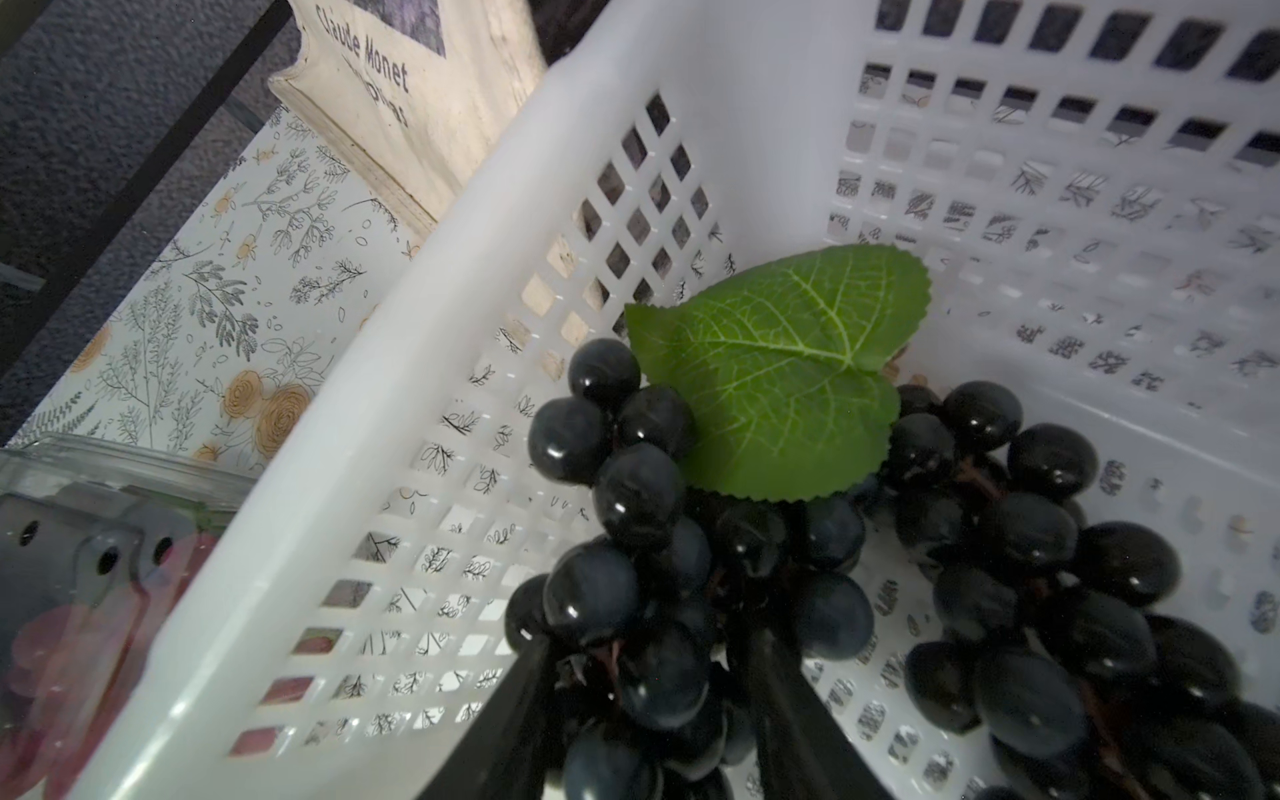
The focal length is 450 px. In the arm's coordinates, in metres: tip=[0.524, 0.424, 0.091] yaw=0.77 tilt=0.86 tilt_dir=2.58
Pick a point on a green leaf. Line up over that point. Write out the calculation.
Green leaf: at (775, 348)
Spot straight below the gripper: (698, 632)
Offset right in the image ≈ 0.032 m
Offset up in the image ≈ 0.063 m
Image right, in the arm's axes = (cos(yaw), sin(yaw)) = (cos(0.77), sin(0.77)) = (0.718, 0.696)
Image up, in the arm's axes = (-sin(yaw), cos(yaw)) = (-0.696, 0.718)
Move = offset right × image right + offset up × image up = 0.032 × (0.718, 0.696) + 0.063 × (-0.696, 0.718) = (-0.021, 0.068) m
Goal = tip + move = (0.524, 0.424) + (-0.021, 0.068) = (0.503, 0.492) m
Length of the move = √((-0.021)² + 0.068²) = 0.071 m
Lined up to begin with (within 0.02 m)? 0.071 ≥ 0.02, so no
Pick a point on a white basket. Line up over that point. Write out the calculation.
White basket: at (1109, 295)
Spot straight below the gripper: (698, 632)
Offset right in the image ≈ 0.120 m
Offset up in the image ≈ 0.084 m
Image right, in the arm's axes = (cos(yaw), sin(yaw)) = (cos(0.77), sin(0.77)) = (0.718, 0.696)
Image up, in the arm's axes = (-sin(yaw), cos(yaw)) = (-0.696, 0.718)
Move = offset right × image right + offset up × image up = 0.120 × (0.718, 0.696) + 0.084 × (-0.696, 0.718) = (0.028, 0.144) m
Goal = tip + move = (0.524, 0.424) + (0.028, 0.144) = (0.552, 0.568) m
Length of the move = √(0.028² + 0.144²) = 0.147 m
Lined up to begin with (within 0.02 m)? 0.147 ≥ 0.02, so no
